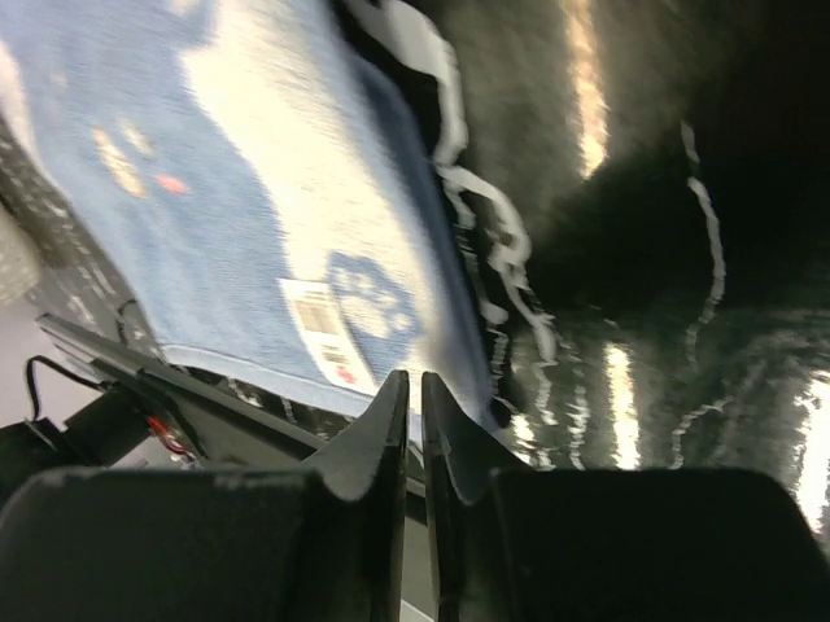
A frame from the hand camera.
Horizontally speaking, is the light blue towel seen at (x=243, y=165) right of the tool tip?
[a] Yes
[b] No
[b] No
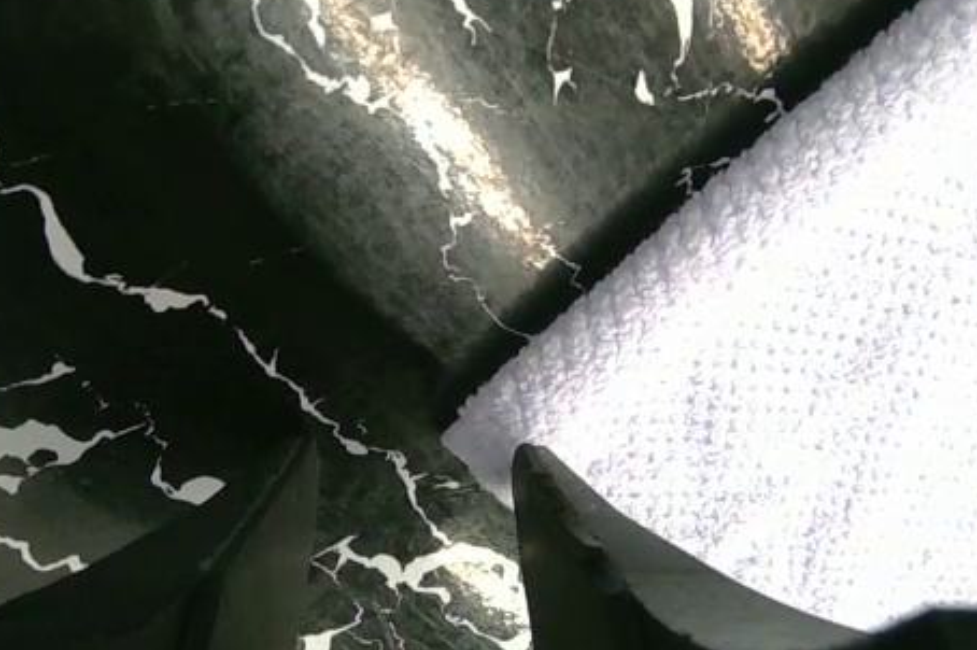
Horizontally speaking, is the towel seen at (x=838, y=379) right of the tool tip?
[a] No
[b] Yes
[b] Yes
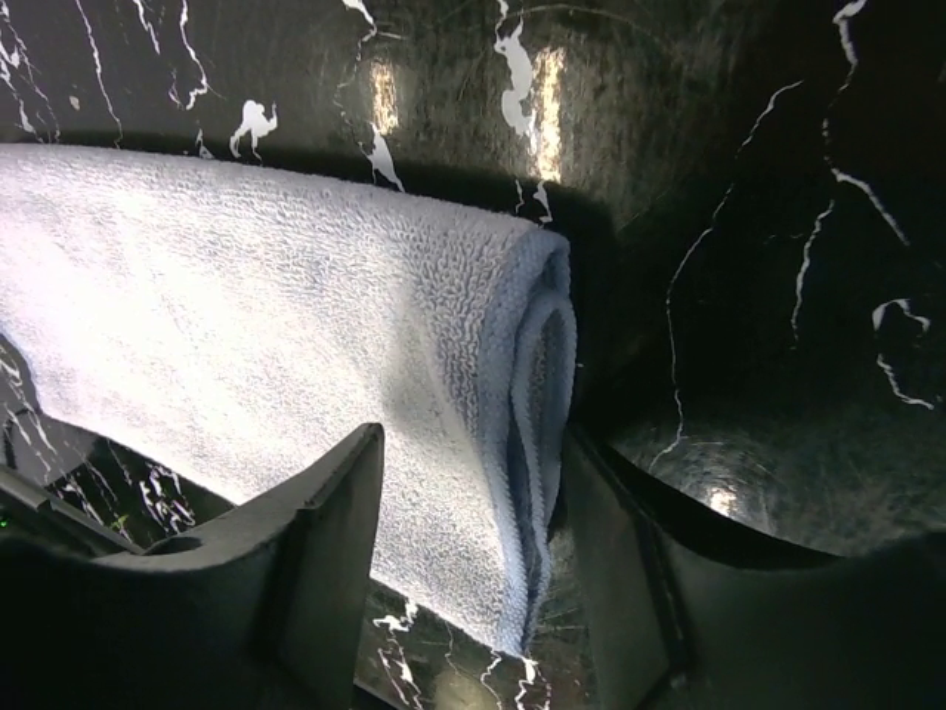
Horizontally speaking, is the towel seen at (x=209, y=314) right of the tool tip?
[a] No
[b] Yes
[a] No
